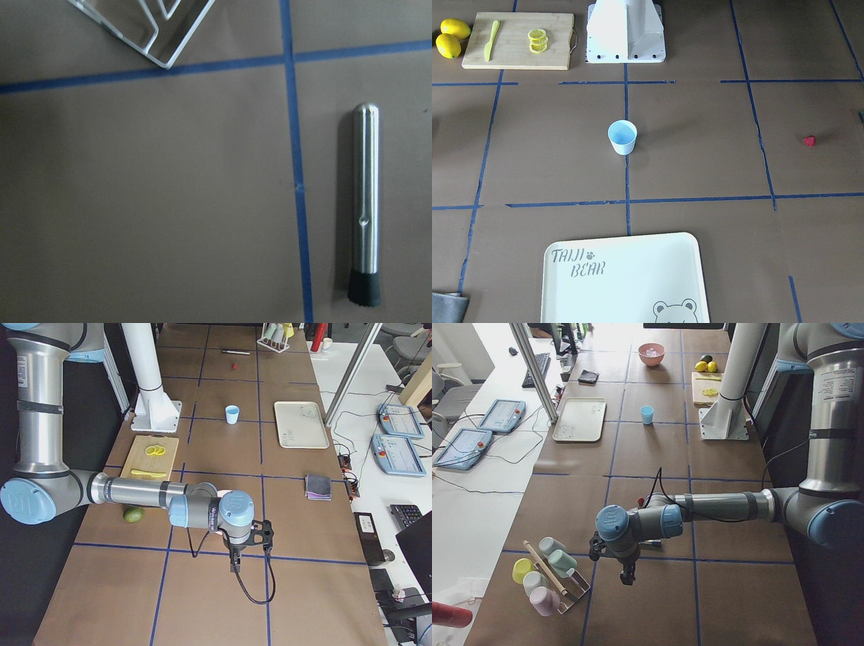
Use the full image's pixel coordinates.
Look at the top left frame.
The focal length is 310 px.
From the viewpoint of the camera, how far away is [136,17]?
0.998 ft

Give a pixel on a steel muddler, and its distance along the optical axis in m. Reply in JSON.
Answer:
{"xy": [364, 208], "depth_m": 0.324}

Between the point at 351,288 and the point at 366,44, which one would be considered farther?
the point at 351,288

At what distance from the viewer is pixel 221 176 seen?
0.323 metres

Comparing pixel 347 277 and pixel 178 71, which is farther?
pixel 347 277

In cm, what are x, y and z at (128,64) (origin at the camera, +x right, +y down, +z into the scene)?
(-8.6, -9.8, 30.9)

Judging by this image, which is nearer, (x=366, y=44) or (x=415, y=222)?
(x=366, y=44)

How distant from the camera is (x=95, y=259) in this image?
13.05 inches

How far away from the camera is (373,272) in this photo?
0.327 meters

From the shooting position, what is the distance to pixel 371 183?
1.050ft

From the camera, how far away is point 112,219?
12.87 inches

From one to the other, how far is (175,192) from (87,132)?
10.7cm

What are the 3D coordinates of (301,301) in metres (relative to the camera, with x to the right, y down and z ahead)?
(0.092, 0.151, 0.341)

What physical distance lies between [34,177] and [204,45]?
21.7 cm

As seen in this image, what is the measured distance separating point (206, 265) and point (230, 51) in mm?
223

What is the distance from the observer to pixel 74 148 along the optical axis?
317 millimetres

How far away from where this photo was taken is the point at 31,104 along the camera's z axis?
1.017 feet

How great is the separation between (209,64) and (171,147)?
9.1 cm
